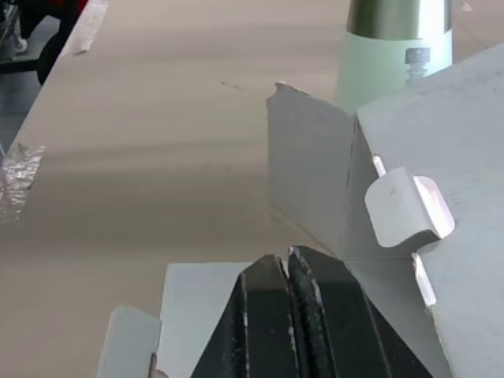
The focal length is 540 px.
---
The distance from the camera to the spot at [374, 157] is 20 cm.
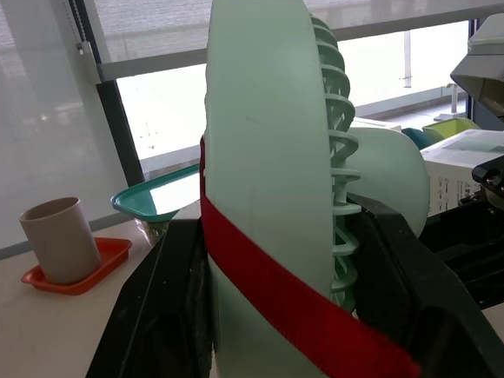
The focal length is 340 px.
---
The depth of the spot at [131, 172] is 69 cm.
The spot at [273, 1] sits 8 cm from the camera.
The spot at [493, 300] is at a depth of 12 cm.
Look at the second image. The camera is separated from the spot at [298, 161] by 7 cm.
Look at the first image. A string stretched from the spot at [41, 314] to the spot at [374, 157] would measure 16 cm.
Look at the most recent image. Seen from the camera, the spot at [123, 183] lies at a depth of 70 cm.
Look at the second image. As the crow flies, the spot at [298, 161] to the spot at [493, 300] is 11 cm.
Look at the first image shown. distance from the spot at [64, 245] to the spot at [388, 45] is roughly 20 cm
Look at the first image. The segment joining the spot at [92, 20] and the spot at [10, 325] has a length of 39 cm.
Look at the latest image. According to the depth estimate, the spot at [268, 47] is 8 cm from the camera.
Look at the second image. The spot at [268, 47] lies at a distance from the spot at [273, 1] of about 2 cm.
